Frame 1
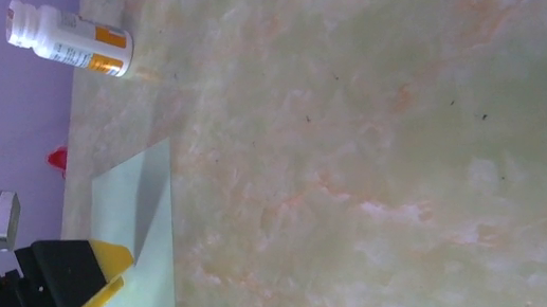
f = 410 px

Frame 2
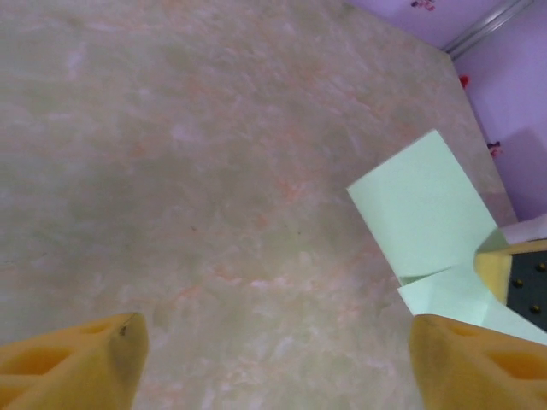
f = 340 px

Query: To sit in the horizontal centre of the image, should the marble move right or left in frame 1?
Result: left
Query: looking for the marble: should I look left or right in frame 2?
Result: left
